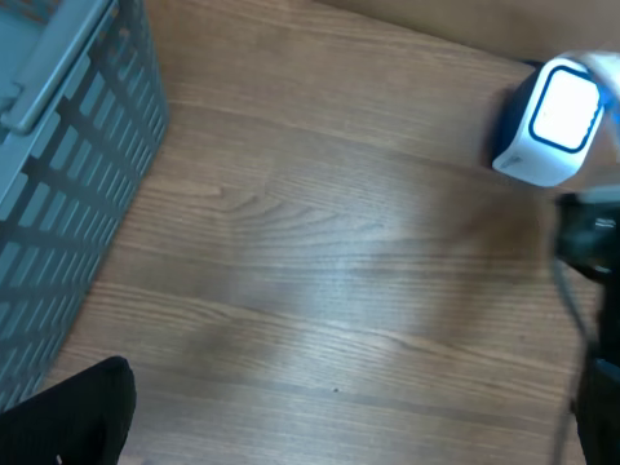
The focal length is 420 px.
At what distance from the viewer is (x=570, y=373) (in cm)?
48.1

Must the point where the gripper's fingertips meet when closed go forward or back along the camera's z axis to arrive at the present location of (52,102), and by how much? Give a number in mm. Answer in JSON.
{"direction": "forward", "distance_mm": 108}

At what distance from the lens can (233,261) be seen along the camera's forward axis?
18.33 inches

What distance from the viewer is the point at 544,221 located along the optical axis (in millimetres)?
505

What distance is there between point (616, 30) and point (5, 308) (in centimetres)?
63.0

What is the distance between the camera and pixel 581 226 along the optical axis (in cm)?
24.2

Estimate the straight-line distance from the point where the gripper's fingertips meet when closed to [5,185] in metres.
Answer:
0.186

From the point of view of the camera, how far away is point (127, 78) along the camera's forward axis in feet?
0.997

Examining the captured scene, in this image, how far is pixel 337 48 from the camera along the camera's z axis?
1.678 ft

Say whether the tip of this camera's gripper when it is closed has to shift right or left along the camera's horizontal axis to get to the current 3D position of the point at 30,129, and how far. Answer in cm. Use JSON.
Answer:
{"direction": "left", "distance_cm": 13.0}

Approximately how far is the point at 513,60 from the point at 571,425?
1.857ft

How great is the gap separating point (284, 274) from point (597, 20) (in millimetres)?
454

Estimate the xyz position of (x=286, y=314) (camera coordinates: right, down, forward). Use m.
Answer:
(-0.025, 0.090, 0.462)

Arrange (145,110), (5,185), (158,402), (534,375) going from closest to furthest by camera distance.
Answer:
(5,185), (145,110), (158,402), (534,375)

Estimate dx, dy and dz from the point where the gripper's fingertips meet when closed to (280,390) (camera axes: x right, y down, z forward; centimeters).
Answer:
(-3.8, 13.5, 35.6)

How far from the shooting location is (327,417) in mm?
451

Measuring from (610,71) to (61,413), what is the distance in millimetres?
350

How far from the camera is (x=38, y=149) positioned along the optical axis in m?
0.232

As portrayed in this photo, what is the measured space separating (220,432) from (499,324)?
33.5 centimetres

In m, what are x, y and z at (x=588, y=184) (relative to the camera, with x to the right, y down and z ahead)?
(0.171, -0.030, 0.241)

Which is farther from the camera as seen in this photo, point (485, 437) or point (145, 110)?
point (485, 437)

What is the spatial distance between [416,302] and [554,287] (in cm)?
18.2

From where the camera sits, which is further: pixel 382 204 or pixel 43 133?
pixel 382 204

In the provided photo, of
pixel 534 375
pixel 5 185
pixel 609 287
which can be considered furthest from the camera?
pixel 534 375

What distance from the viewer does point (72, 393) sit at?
0.080 metres

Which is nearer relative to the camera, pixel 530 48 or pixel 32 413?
pixel 32 413

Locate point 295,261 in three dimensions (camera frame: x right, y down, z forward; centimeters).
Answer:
(-1.5, 3.2, 47.1)
